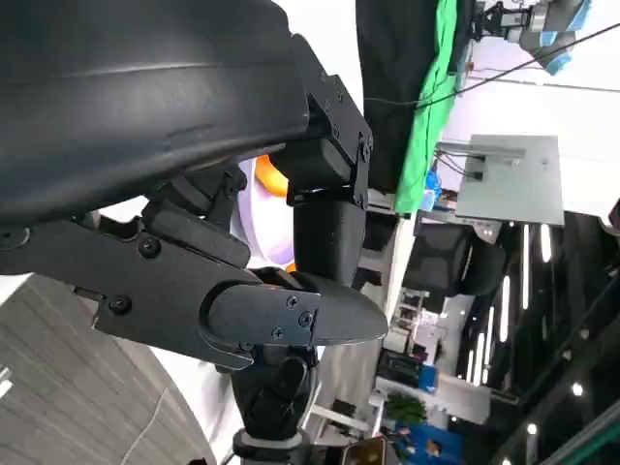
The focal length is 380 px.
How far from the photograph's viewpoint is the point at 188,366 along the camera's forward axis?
1.050ft

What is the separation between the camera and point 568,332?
4.313m

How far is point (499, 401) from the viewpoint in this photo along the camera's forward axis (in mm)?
5194

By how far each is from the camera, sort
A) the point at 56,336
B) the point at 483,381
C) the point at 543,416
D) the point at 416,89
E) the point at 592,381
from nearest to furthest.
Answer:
1. the point at 416,89
2. the point at 56,336
3. the point at 592,381
4. the point at 543,416
5. the point at 483,381

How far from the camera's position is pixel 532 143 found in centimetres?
156.2

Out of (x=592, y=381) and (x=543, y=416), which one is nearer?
(x=592, y=381)

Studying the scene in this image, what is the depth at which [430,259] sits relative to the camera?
2159 millimetres

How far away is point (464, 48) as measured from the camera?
1.214 m

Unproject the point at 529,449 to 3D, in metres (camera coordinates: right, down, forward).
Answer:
(2.429, 2.449, 4.272)

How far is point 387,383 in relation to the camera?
5864 millimetres

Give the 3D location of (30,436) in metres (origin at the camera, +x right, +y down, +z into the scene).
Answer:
(-0.764, 0.547, 1.014)

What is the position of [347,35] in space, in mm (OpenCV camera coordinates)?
(45, -282, 536)

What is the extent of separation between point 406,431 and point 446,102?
18.407 feet

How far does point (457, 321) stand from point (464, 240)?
4095mm

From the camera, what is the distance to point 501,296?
5.466m

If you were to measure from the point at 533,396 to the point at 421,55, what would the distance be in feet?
17.031

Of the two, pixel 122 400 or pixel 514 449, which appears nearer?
pixel 122 400

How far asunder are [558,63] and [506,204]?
500mm

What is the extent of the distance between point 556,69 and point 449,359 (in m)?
5.177

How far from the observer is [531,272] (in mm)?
5075

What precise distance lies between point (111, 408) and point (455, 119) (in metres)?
2.199

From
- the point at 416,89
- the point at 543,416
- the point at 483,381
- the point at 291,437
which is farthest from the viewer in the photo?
the point at 483,381

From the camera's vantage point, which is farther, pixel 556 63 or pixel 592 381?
pixel 592 381
